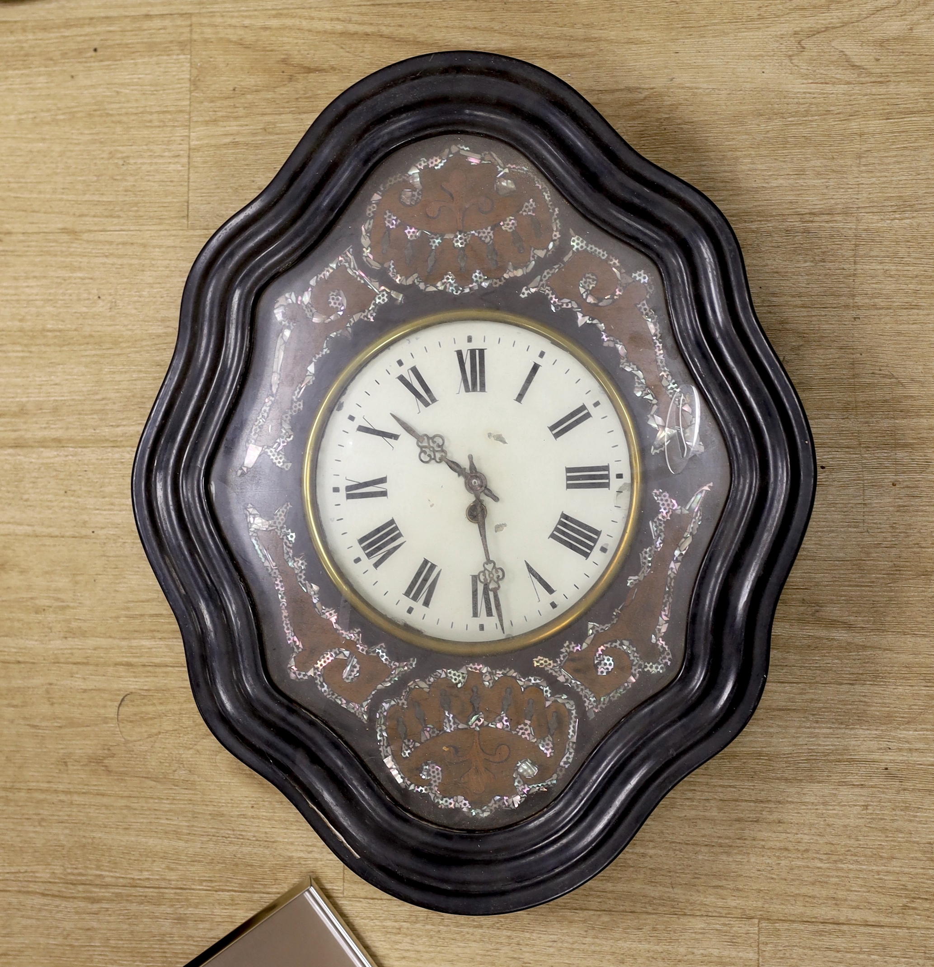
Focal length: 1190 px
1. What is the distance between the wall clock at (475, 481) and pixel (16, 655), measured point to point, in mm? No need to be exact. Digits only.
390
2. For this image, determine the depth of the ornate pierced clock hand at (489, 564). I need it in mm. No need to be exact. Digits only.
798
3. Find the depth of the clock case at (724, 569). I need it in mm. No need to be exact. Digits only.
777
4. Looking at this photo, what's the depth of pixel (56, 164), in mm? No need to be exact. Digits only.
908
